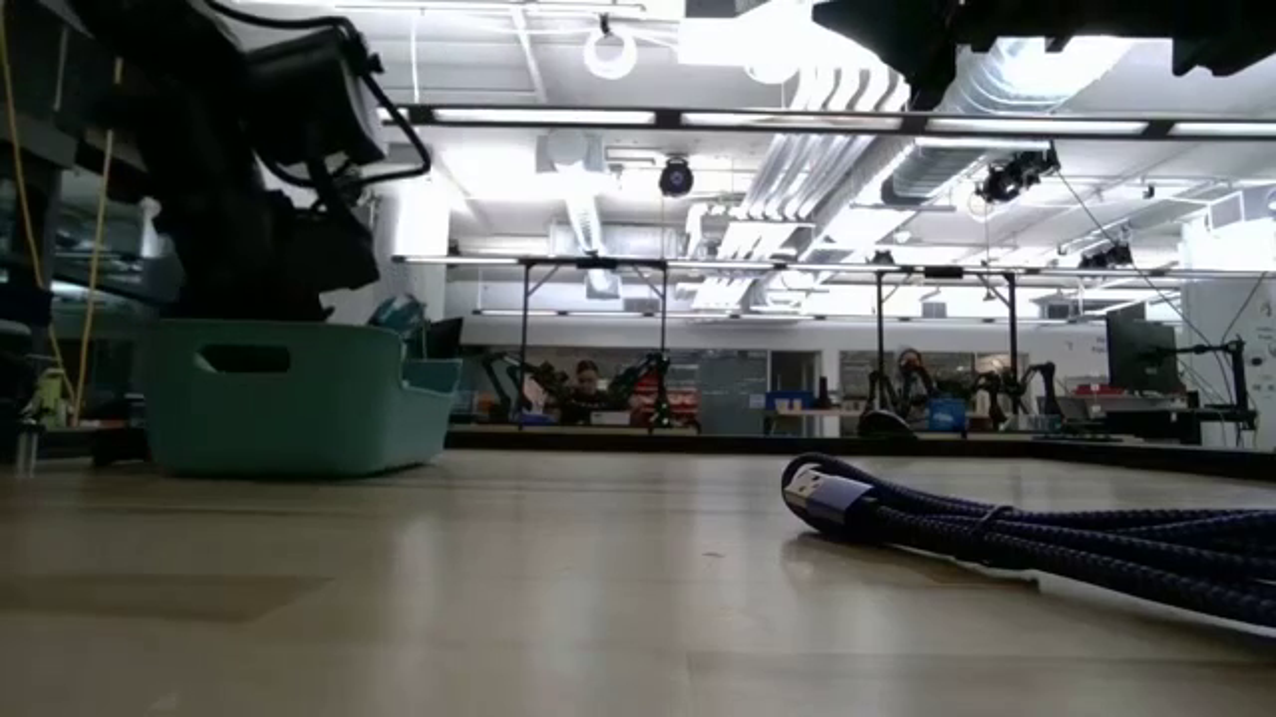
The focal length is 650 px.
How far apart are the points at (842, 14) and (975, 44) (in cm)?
8.1
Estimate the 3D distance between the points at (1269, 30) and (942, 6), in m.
0.169
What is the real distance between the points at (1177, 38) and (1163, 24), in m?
0.021
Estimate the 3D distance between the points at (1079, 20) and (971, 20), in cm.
5.6
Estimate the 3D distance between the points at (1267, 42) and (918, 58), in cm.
18.3
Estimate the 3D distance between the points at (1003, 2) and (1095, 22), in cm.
5.6
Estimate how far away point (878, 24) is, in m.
0.407
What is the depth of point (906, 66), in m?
0.416
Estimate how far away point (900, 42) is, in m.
0.405
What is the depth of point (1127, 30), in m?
0.365
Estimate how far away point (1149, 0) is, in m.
0.346
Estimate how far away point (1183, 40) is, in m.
0.363
